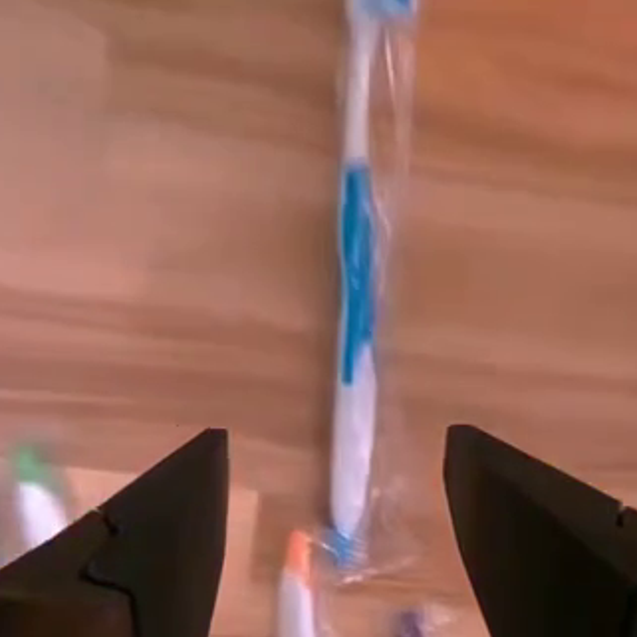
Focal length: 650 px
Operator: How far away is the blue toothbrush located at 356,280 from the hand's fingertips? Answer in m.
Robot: 0.081 meters.
